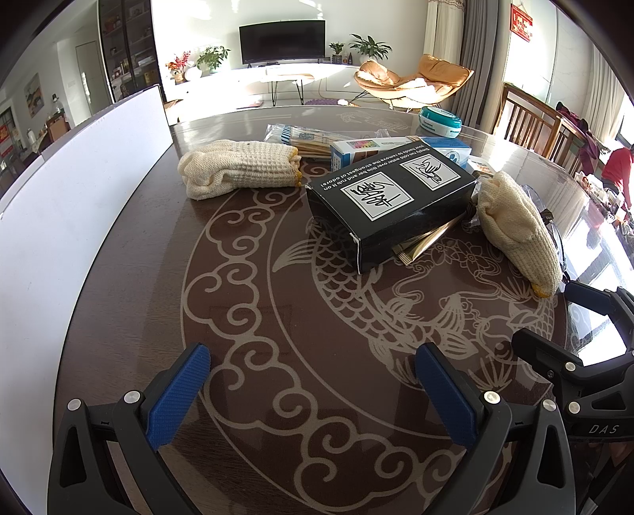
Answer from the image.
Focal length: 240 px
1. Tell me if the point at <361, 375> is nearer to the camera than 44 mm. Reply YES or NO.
NO
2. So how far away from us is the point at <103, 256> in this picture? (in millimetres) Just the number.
156
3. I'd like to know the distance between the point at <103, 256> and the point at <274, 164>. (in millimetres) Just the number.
168
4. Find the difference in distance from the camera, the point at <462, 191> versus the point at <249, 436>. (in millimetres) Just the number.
36
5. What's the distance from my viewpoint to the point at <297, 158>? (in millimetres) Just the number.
191
